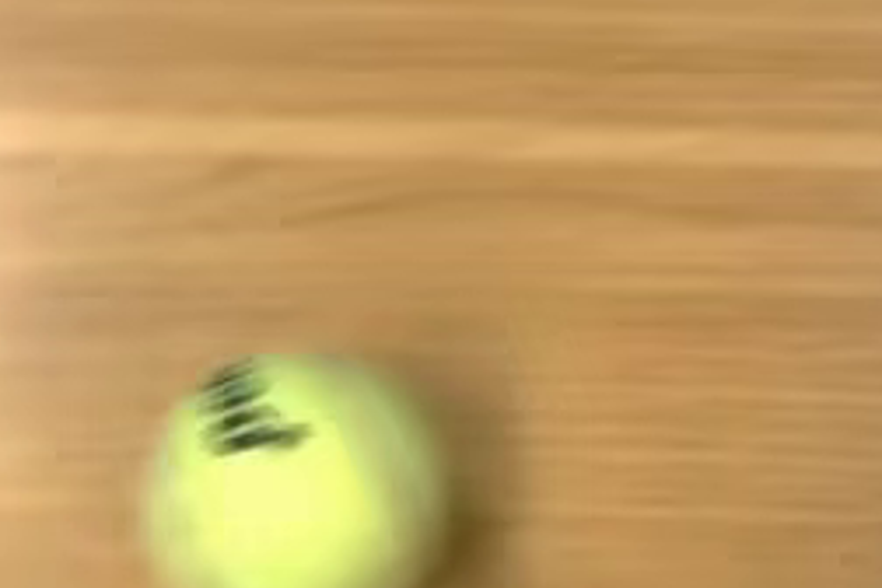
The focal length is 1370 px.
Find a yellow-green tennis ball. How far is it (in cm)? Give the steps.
Position in the image: (288, 498)
Edges: (141, 504), (453, 504)
Span in the image = 453 − 141 = 312 px
Actual span ≈ 6.7 cm
Depth = focal length × actual span / span in the image = 1370 × 6.7 / 312 = 29.4 cm
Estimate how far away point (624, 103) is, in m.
0.351
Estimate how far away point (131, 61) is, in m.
0.362
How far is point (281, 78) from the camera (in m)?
0.358
